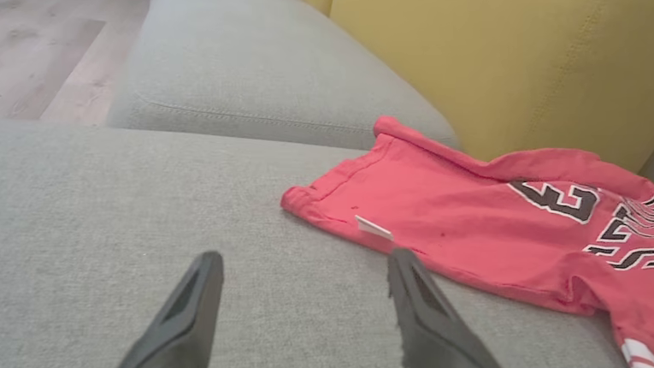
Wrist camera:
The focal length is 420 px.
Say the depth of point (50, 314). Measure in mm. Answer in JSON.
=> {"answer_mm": 188}
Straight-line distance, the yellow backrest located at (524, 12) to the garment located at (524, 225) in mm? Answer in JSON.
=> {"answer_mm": 496}
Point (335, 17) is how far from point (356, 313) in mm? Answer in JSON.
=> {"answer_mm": 1422}
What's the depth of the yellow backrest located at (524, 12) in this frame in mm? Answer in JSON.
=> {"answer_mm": 698}
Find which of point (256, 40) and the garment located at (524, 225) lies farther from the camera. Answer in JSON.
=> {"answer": "point (256, 40)"}
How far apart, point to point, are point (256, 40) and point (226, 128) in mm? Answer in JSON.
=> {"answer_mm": 298}
